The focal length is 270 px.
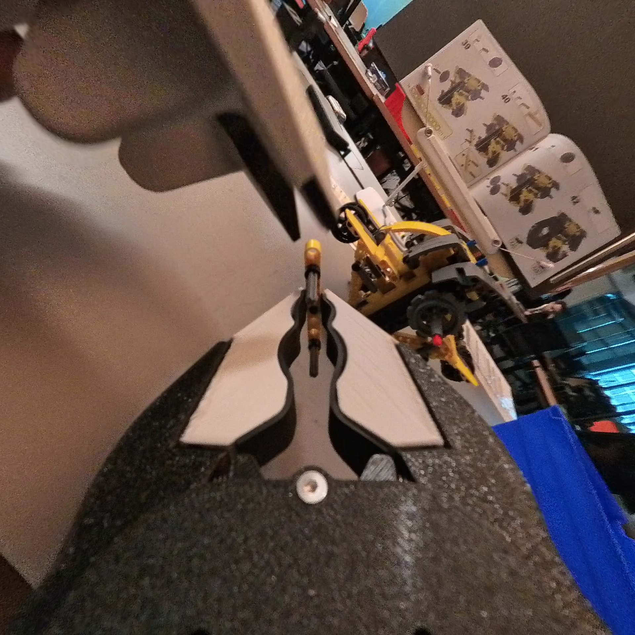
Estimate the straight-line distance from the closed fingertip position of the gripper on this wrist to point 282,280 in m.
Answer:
0.082

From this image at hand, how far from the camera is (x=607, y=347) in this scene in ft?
16.142

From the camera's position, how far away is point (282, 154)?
0.068 m

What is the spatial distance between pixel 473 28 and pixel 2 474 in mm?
620

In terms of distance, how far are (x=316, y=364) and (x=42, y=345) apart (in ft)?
0.355

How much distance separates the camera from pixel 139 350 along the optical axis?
0.126 metres

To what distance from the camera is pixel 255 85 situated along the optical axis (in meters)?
0.061

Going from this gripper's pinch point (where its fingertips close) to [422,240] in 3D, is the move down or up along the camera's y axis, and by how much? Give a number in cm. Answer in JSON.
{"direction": "up", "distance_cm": 5.2}

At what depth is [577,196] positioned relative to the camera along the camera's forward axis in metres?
0.367

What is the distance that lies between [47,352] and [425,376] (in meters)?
0.140

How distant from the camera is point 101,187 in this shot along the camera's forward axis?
5.81 inches

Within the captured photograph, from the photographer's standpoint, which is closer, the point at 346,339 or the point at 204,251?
the point at 346,339

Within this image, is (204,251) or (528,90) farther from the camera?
(528,90)

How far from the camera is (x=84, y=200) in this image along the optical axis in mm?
138

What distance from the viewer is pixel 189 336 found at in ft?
0.480

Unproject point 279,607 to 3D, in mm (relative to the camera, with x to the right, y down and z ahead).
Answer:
(-5, 42, 38)

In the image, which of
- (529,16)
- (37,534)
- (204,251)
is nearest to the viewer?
(37,534)

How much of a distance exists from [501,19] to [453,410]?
22.12 inches

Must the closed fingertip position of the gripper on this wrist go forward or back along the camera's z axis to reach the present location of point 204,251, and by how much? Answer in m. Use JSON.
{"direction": "forward", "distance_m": 0.028}

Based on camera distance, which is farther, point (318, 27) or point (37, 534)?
point (318, 27)

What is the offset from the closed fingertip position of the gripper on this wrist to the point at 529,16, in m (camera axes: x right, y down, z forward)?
(0.284, -0.388, 0.203)

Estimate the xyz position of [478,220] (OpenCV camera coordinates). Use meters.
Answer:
(0.236, -0.142, 0.391)

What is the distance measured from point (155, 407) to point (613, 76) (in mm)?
614

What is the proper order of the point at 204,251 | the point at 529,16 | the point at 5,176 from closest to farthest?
the point at 5,176, the point at 204,251, the point at 529,16

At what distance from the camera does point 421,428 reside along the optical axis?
6.7 centimetres

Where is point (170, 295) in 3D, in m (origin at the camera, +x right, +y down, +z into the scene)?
(-0.082, -0.013, 0.149)

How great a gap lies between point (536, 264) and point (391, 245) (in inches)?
12.07
